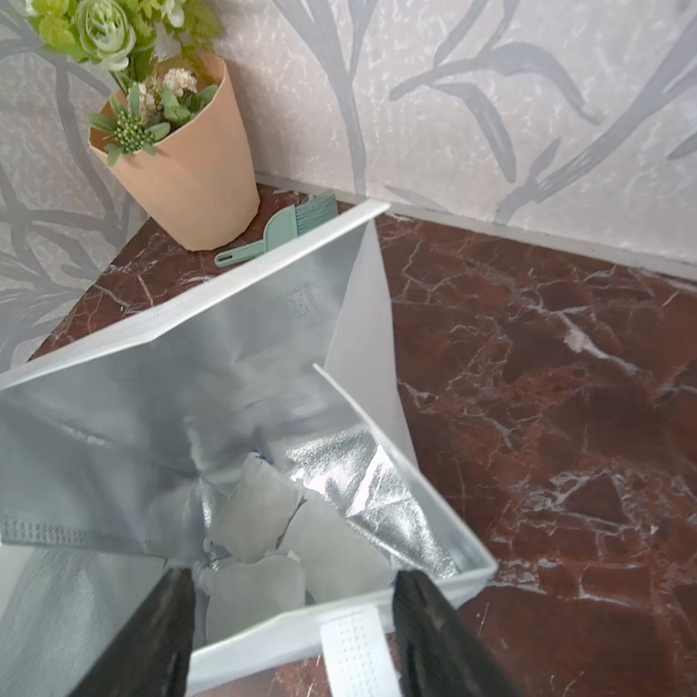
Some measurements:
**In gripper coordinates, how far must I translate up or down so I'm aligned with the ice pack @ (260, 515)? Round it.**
Down by 21 centimeters

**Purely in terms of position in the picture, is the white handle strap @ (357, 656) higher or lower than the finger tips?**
Lower

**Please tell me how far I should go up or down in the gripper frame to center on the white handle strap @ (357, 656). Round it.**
Down by 5 centimeters

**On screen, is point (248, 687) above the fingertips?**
No

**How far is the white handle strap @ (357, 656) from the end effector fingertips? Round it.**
5 centimeters

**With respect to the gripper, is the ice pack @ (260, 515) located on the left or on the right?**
Left

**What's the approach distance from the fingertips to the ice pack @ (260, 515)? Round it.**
22 centimeters

